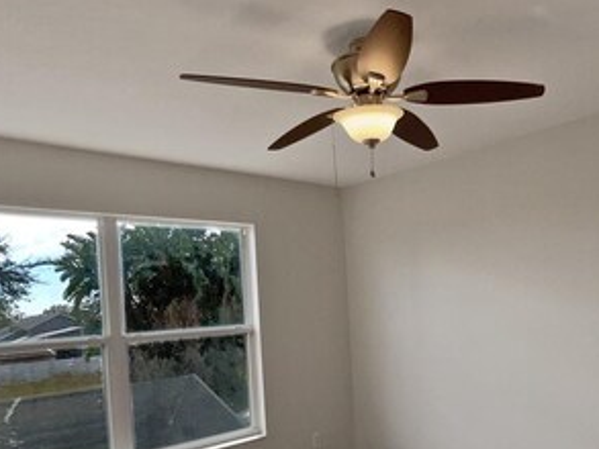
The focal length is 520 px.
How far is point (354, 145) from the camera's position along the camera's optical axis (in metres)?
3.41

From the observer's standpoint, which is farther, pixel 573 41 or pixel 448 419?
pixel 448 419

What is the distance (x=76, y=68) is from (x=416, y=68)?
136 cm

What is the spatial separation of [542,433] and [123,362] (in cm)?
268

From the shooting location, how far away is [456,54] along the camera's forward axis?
2.18m

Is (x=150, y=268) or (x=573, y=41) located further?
(x=150, y=268)

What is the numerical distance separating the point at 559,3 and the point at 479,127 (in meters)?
1.30

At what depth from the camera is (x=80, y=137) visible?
3.40m

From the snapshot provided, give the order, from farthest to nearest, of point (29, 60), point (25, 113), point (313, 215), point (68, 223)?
point (313, 215) → point (68, 223) → point (25, 113) → point (29, 60)

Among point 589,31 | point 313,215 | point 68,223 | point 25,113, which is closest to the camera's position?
point 589,31

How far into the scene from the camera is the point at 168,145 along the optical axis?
352 cm

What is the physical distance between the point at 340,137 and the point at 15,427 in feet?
8.03

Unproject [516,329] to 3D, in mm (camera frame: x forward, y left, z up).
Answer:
(3107, -1405, -674)

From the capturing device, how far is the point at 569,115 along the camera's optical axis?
112 inches

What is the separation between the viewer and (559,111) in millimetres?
2779

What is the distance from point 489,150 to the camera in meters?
3.41

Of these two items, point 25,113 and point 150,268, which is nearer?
point 25,113

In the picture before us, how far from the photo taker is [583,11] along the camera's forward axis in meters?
1.83

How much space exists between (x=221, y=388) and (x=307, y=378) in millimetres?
666

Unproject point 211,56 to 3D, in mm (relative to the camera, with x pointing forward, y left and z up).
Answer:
(2325, 292, 631)

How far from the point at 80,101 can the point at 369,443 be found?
3.13 meters

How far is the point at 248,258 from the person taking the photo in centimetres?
417

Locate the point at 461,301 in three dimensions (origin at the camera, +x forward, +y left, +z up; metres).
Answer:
(3.49, -1.15, -0.54)
